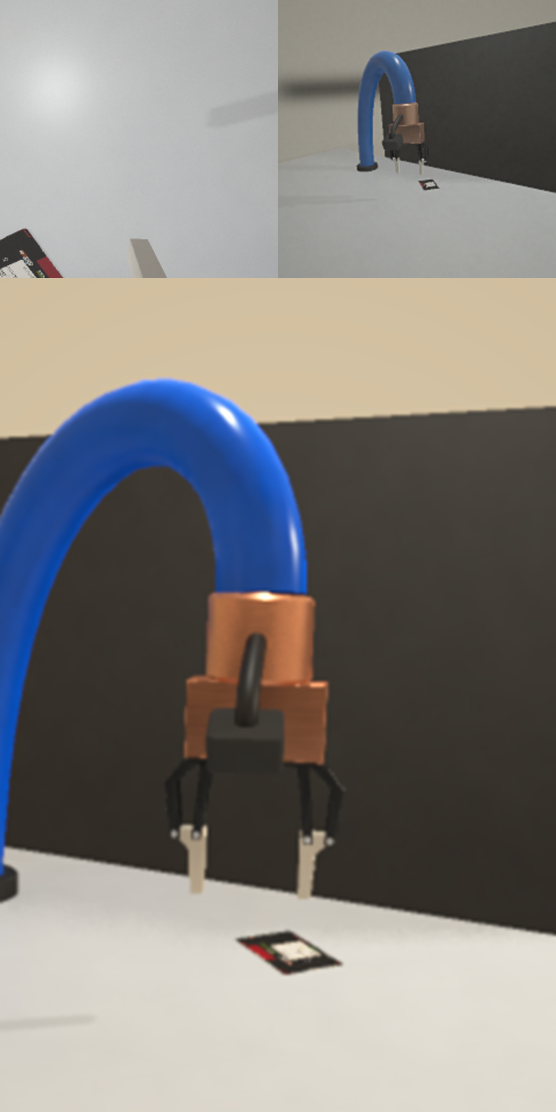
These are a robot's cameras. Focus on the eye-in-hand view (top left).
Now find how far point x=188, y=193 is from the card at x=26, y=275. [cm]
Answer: About 14.7 centimetres.
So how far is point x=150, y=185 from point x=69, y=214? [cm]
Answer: Estimated: 6.4 centimetres.
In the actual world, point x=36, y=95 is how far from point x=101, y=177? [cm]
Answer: 7.5 centimetres
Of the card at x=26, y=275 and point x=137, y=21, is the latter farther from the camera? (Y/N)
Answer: N
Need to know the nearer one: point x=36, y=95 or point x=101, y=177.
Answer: Point x=36, y=95, by the look of it.
